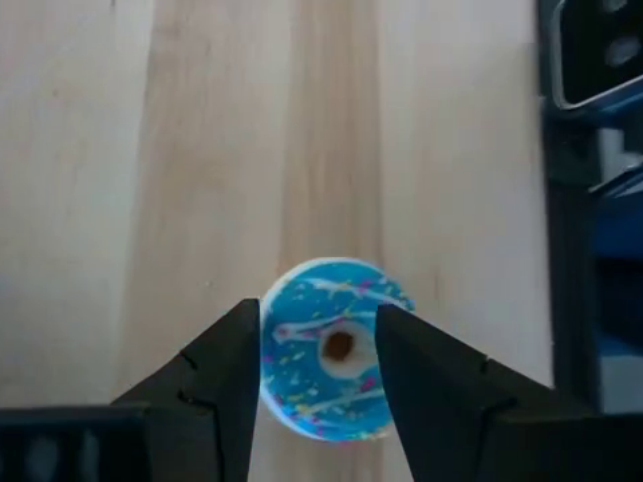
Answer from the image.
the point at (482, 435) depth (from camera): 6 centimeters
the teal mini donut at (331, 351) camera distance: 11 centimeters
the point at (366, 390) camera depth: 11 centimeters
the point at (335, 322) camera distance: 11 centimeters
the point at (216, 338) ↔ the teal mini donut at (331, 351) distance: 4 centimeters
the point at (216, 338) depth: 8 centimeters
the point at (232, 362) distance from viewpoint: 7 centimeters
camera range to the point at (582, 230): 16 centimeters
